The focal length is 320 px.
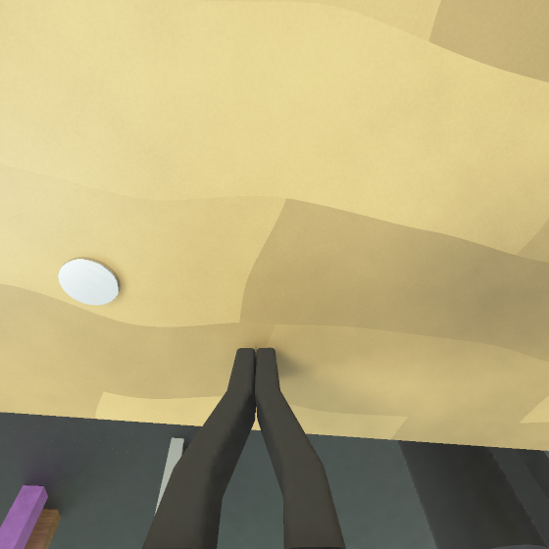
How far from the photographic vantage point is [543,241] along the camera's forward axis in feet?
0.382

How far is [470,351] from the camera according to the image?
0.149 m

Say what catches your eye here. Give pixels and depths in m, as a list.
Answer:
- coin (89, 280): 0.114 m

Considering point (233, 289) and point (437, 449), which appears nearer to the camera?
point (233, 289)

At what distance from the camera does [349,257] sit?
116 mm

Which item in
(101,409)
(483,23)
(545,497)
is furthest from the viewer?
(545,497)

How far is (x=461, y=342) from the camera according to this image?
0.145m

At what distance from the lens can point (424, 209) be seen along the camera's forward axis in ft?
0.351

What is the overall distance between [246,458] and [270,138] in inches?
68.33

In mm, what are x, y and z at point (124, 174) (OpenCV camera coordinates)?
(-45, -30, 96)

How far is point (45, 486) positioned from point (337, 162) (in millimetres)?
2213

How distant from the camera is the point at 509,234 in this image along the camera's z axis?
114mm

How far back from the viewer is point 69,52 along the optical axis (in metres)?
0.079

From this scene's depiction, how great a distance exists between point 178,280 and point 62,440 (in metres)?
1.707

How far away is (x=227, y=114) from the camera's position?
3.47 inches

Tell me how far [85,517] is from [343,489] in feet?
4.863

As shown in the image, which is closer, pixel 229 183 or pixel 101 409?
pixel 229 183

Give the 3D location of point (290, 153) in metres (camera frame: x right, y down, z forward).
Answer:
(0.005, -0.036, 0.095)
